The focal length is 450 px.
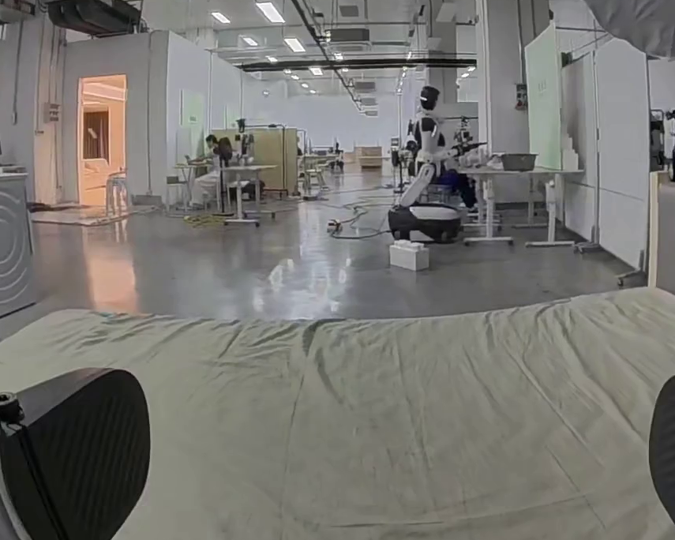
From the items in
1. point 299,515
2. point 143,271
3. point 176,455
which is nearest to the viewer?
point 299,515

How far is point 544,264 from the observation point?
3.327 m

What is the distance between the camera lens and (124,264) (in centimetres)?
390.6

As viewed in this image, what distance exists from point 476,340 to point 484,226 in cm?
375.8

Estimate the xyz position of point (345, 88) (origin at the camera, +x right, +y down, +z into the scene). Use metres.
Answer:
(0.091, -3.080, 7.221)

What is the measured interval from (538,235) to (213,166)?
15.703 ft

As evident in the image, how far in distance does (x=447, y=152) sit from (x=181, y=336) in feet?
11.410

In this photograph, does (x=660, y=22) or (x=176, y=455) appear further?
(x=660, y=22)

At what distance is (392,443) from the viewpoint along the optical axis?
2.418 feet

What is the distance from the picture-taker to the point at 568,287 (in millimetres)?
2705

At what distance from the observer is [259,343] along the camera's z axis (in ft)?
3.807

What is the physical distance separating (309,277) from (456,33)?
5.745 metres

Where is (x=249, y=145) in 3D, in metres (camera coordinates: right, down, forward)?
(-1.420, -1.911, 6.871)

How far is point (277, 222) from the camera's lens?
586.3 cm

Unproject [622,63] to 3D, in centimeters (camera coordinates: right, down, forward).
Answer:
(204.4, -139.9, 252.1)

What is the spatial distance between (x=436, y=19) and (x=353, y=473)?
7.764 metres

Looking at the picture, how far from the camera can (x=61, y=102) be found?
21.368ft

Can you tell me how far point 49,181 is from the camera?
21.337 feet

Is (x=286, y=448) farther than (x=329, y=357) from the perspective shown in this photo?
No

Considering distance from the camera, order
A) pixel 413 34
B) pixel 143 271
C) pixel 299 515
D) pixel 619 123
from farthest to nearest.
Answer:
pixel 413 34, pixel 143 271, pixel 619 123, pixel 299 515

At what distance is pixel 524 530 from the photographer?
1.665 feet

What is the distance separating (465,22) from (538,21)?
160.3 cm
